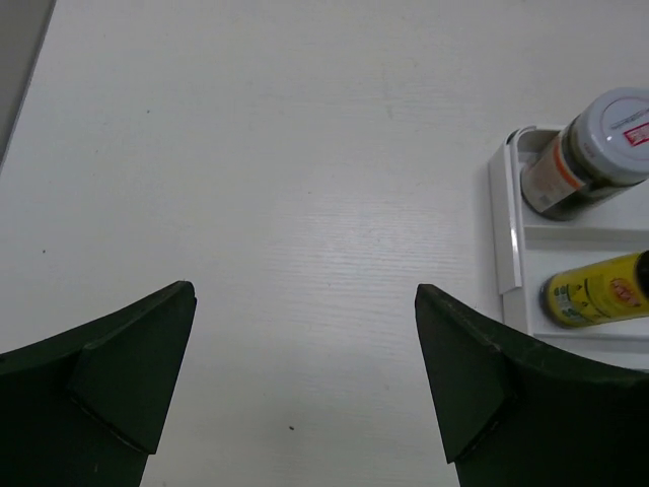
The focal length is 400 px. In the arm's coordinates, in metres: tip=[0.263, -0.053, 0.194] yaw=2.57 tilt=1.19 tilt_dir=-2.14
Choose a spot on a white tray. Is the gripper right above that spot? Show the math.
White tray: pixel (537, 248)
Where the gripper would land: (314, 336)
Error right in the picture ≈ 0.186 m
Error up in the picture ≈ 0.072 m
Picture right, in the arm's axes = (cos(yaw), sin(yaw)) = (cos(2.57), sin(2.57)) = (-0.841, 0.541)
Picture up, in the arm's axes = (-sin(yaw), cos(yaw)) = (-0.541, -0.841)
Move = error right × picture right + error up × picture up = 0.186 × (-0.841, 0.541) + 0.072 × (-0.541, -0.841) = (-0.195, 0.040) m
Goal = tip + move = (0.263, -0.053) + (-0.195, 0.040) = (0.068, -0.013) m
Length of the move = √((-0.195)² + 0.040²) = 0.199 m
Lined up (within 0.02 m)? 0.199 ≥ 0.02, so no
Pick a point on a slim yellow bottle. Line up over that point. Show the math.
Slim yellow bottle: pixel (606, 291)
Where the gripper would land: (314, 336)
Error right in the picture ≈ 0.182 m
Error up in the picture ≈ 0.020 m
Picture right, in the arm's axes = (cos(yaw), sin(yaw)) = (cos(2.57), sin(2.57)) = (-0.841, 0.541)
Picture up, in the arm's axes = (-sin(yaw), cos(yaw)) = (-0.541, -0.841)
Move = error right × picture right + error up × picture up = 0.182 × (-0.841, 0.541) + 0.020 × (-0.541, -0.841) = (-0.164, 0.082) m
Goal = tip + move = (0.263, -0.053) + (-0.164, 0.082) = (0.099, 0.029) m
Length of the move = √((-0.164)² + 0.082²) = 0.183 m
Already lined up (within 0.02 m)? 0.183 ≥ 0.02, so no
